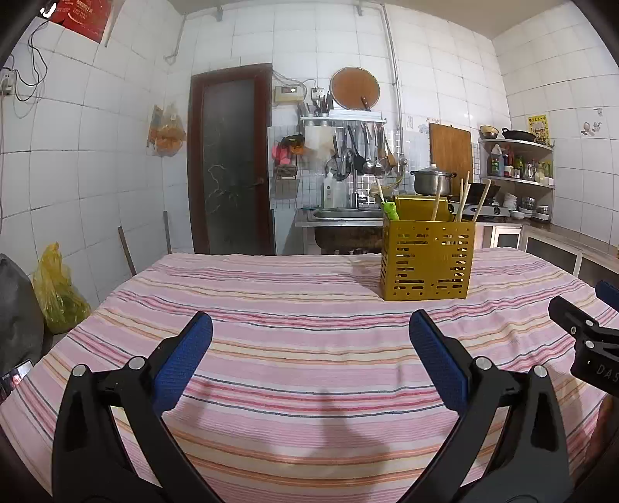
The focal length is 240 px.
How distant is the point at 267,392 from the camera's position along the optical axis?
192mm

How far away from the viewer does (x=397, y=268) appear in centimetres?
35.4

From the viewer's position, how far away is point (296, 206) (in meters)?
1.661

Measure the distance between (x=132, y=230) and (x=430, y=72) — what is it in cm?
254.6

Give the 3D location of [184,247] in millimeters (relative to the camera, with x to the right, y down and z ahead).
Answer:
(-1001, 8, 1736)

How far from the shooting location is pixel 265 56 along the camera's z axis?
53.94 inches

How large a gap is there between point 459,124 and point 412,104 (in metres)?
0.464

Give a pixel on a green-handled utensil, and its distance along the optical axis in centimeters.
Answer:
(391, 211), 33.4 centimeters

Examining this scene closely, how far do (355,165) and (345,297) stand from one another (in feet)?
4.220

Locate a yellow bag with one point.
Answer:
[56, 294]

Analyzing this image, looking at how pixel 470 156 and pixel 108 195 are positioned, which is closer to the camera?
pixel 108 195

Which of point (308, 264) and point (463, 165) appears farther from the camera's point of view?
point (463, 165)

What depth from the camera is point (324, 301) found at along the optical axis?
14.30 inches

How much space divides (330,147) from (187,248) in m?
1.324

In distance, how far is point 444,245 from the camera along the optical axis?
1.086 feet

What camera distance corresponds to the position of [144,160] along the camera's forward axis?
4.331ft

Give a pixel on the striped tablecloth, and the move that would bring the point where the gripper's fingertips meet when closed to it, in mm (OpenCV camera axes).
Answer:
(302, 348), offset (-8, 83, 126)

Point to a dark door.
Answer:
(230, 163)

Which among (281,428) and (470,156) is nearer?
(281,428)

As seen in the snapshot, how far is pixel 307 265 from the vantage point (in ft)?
1.697

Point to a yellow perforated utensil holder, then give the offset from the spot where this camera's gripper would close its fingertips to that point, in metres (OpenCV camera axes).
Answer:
[428,260], offset (0.185, -0.013, 0.210)

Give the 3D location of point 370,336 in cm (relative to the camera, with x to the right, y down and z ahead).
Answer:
(7.5, 11.1, 27.3)
